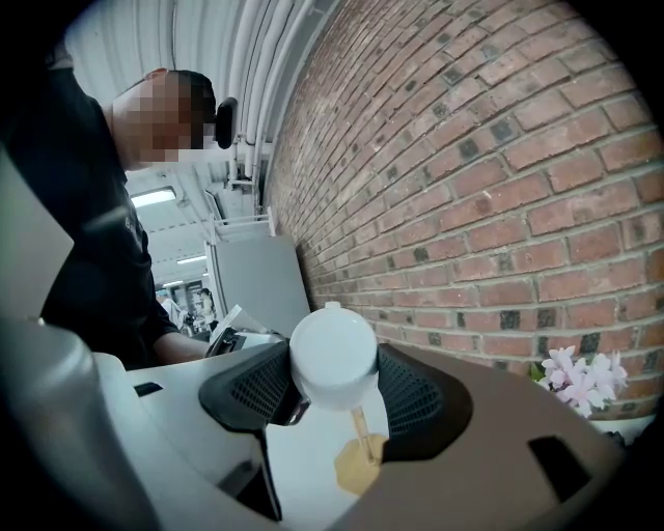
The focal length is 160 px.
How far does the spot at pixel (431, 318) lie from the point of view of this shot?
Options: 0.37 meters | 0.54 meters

0.37 meters

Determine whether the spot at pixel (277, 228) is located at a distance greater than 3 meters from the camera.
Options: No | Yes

No

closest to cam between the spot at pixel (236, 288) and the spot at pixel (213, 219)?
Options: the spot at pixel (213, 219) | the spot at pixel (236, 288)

the spot at pixel (236, 288)

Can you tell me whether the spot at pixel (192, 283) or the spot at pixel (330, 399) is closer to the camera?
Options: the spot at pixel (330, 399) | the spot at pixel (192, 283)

the spot at pixel (330, 399)

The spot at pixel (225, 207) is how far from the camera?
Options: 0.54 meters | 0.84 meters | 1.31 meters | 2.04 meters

2.04 meters

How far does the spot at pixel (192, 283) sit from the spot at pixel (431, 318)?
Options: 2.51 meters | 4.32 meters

4.32 meters

